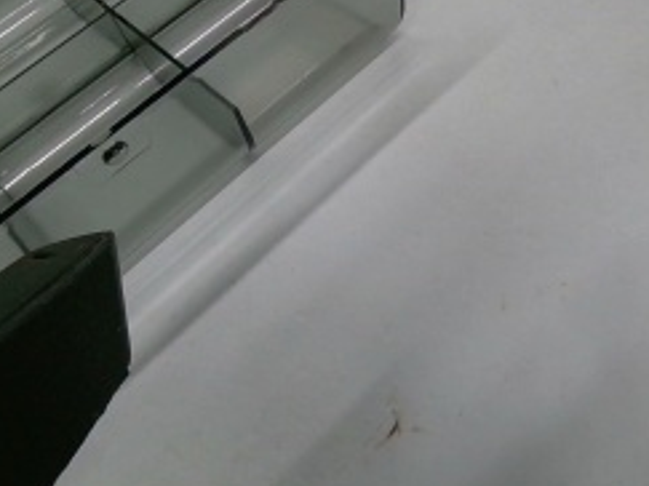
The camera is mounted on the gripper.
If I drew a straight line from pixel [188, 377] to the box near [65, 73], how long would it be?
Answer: 12.0 centimetres
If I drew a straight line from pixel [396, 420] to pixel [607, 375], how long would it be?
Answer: 5.0 centimetres
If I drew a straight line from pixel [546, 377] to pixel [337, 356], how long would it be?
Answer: 4.9 centimetres
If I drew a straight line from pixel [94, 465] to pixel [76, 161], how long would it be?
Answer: 7.2 centimetres
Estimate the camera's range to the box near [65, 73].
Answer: 20.3 centimetres
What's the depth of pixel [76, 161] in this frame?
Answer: 12.3 centimetres
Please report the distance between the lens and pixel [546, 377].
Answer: 13.1 centimetres
